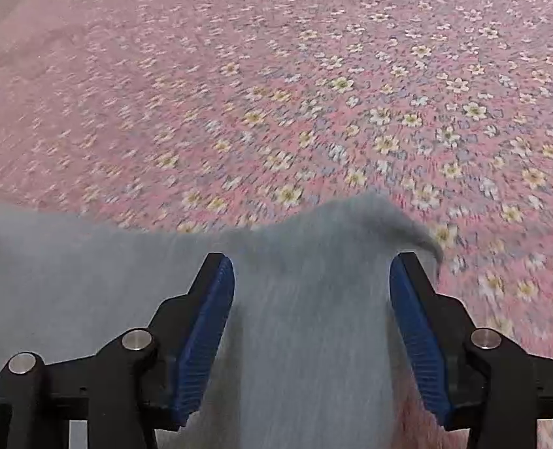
Say the depth of the spot at pixel (152,425). It's 70 millimeters away.
Given the spot at pixel (402,404) and the spot at pixel (416,327), return the one closer to the camera. Should be the spot at pixel (416,327).
I want to know how far the spot at pixel (462,123) is from the camera. It's roughly 173 millimeters from the lens.
